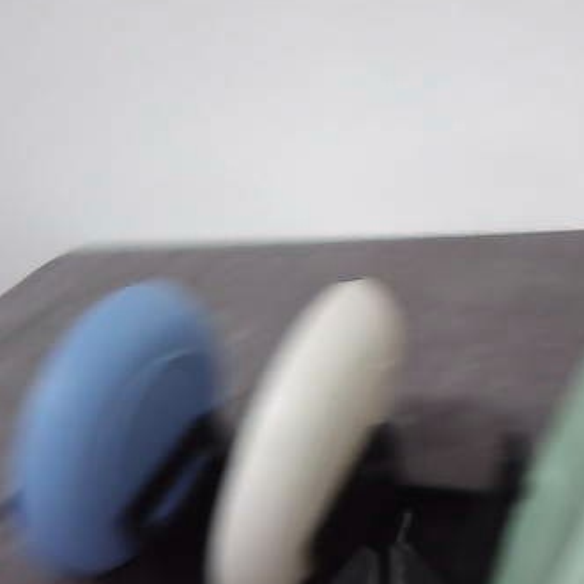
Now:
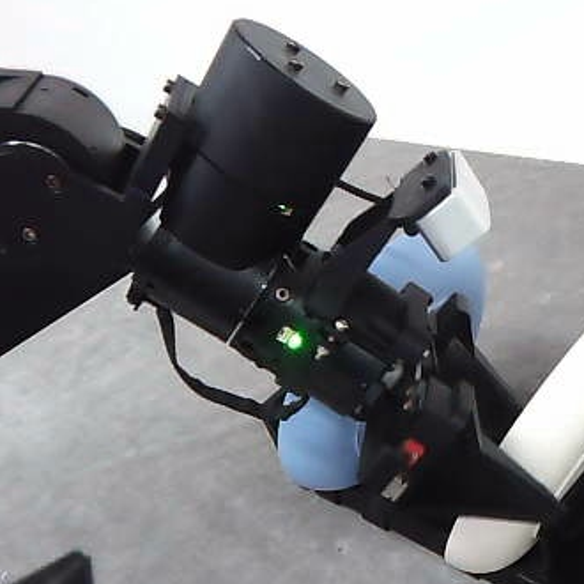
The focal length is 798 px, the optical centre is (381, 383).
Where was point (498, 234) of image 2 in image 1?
[236, 308]
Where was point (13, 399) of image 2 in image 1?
out of view
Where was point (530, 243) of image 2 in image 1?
[267, 310]
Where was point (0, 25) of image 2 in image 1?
out of view
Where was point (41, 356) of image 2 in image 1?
out of view
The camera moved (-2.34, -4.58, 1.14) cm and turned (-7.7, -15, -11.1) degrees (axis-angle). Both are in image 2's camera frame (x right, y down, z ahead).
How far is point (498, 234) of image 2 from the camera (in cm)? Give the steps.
Match in image 1: (236, 308)
Lens distortion: small
With the camera's turn undone = (236, 308) rotated by (7.7, 15, 11.1) degrees = (473, 192)
Shift in y = 192 - 234 = -42 px
Pixels from centre = 192 - 383 = -191 px
Depth = (focal length · move down - pixels from centre · move ahead) / shift = (798 · (-4.58) - (-191) · 1.14) / (-42) = (-3654.84 - (-217.74)) / (-42) = -3437.1 / (-42) = 81.8 cm
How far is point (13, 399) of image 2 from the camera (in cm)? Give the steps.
Match in image 1: out of view, so can't triangulate
Depth by eye ≈ 82.7 cm
